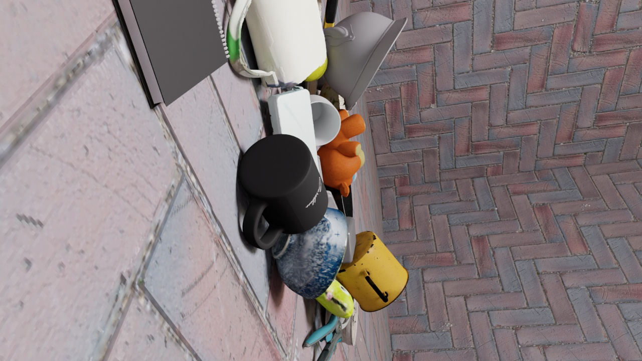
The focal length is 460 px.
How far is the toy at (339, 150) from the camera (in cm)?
88.2
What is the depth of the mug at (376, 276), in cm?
75.1
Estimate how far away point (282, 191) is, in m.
0.46
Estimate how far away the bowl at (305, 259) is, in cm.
55.3
